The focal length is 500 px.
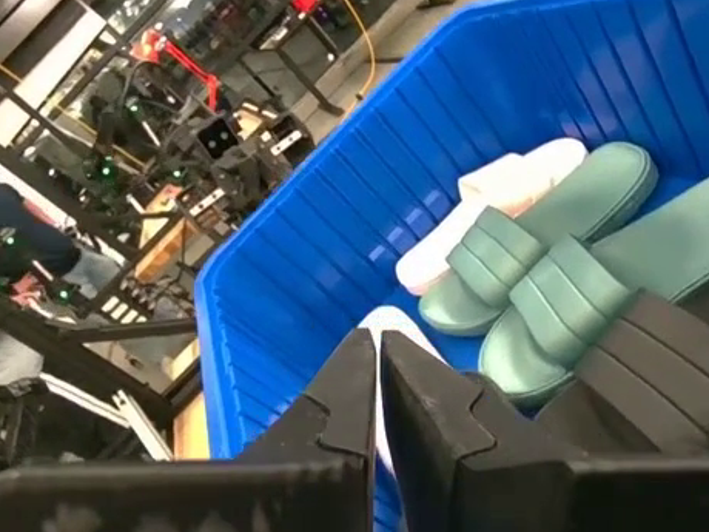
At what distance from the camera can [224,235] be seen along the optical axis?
2.019 ft

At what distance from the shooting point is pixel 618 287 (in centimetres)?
36.1

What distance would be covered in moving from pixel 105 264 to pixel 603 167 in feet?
6.075

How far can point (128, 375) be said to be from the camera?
0.799m

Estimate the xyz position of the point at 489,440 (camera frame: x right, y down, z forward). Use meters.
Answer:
(0.017, 0.022, 0.063)

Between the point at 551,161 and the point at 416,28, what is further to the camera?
the point at 416,28

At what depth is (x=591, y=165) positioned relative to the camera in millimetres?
503

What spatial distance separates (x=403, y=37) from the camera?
4652mm

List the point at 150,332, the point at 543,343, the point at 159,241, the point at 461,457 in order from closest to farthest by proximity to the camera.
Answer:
the point at 461,457 < the point at 543,343 < the point at 150,332 < the point at 159,241

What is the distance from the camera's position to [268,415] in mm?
372

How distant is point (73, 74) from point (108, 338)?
13.924ft

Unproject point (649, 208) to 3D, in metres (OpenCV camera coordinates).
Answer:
(0.267, -0.052, 0.460)

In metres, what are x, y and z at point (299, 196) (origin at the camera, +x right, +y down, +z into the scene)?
(-0.063, -0.080, 0.579)

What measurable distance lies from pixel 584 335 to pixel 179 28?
474.7 centimetres

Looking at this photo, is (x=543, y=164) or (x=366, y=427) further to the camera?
(x=543, y=164)

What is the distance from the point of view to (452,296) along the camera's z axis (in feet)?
1.722

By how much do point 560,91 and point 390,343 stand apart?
1.719ft

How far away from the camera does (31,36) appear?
13.072ft

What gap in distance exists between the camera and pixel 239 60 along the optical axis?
451.5 cm

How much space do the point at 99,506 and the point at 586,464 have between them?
3.6 cm

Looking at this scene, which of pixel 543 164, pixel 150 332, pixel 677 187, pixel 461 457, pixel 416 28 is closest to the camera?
pixel 461 457

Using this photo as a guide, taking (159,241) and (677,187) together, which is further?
(159,241)

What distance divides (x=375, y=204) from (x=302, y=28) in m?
4.542
